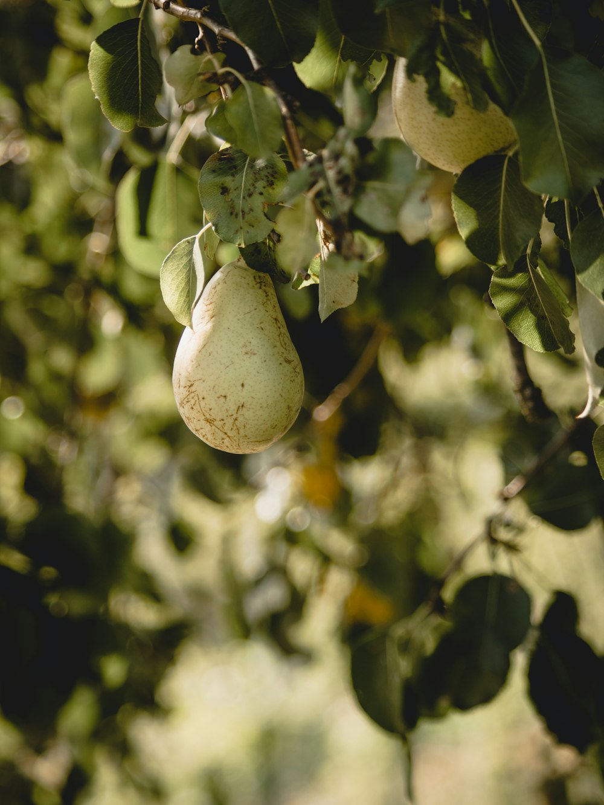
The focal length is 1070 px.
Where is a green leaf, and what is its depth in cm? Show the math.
Position in the image: (154, 214)
Endpoints: (138, 270), (169, 163)
Size in the image = sqrt((169 - 138)**2 + (270 - 163)**2) = 111 px
Actual size ~ 7.4 cm
Distance from the camera = focal length * actual size / size in the image = 1070 * 7.4 / 111 = 71.3 cm
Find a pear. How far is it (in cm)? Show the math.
Position in the image: (238, 365)
Endpoints: (235, 261), (240, 452)
Size in the image = sqrt((240 - 235)**2 + (452 - 261)**2) = 191 px
Actual size ~ 9.3 cm
Distance from the camera = focal length * actual size / size in the image = 1070 * 9.3 / 191 = 52.1 cm
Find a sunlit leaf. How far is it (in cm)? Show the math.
Position in the image: (125, 75)
Endpoints: (117, 24), (133, 128)
Size in the image = sqrt((133 - 117)**2 + (128 - 24)**2) = 105 px
Actual size ~ 5.2 cm
Distance from the camera = focal length * actual size / size in the image = 1070 * 5.2 / 105 = 53.0 cm
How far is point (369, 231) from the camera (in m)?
0.43
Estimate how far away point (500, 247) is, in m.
0.49
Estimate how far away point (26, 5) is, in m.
0.92
